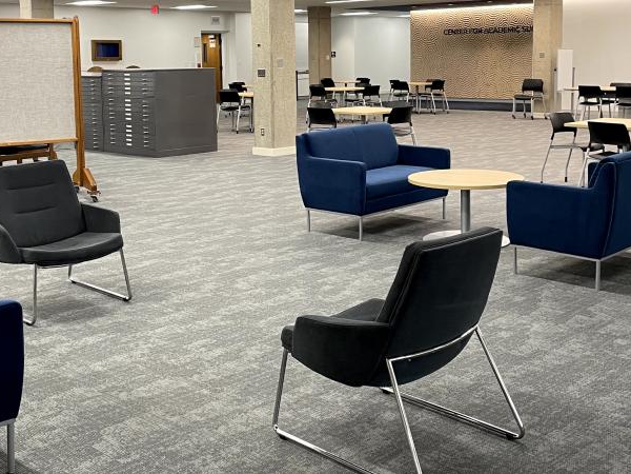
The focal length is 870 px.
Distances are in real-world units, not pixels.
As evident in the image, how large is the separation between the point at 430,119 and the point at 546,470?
1782cm

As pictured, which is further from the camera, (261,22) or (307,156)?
(261,22)

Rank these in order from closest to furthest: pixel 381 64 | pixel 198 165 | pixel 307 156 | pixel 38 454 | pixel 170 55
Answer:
pixel 38 454
pixel 307 156
pixel 198 165
pixel 170 55
pixel 381 64

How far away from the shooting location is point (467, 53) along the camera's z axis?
25141 millimetres

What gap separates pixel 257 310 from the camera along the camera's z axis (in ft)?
17.6

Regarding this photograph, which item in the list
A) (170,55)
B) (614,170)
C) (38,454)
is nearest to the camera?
(38,454)

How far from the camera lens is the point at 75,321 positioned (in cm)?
520

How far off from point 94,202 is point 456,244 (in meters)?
7.11

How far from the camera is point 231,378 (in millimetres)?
4245

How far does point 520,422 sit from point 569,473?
0.33 meters

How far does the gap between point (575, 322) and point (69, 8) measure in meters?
21.8

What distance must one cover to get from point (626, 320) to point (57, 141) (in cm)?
644

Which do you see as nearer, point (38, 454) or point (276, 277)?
point (38, 454)

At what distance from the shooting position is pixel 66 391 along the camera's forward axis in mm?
4109

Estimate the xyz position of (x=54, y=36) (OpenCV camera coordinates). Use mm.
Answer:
(-2755, -2112, 9178)

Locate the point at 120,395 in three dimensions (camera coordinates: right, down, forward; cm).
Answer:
(-91, 74, 405)

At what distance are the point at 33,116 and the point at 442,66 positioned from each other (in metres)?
18.3

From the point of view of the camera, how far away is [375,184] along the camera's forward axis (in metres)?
7.29

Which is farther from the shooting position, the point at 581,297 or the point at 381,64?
the point at 381,64

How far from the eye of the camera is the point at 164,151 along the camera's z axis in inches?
532

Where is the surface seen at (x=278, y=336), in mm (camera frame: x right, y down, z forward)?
(-208, 554, 4859)

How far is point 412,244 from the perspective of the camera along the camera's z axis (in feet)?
9.96

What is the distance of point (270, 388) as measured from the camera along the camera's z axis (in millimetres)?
4120
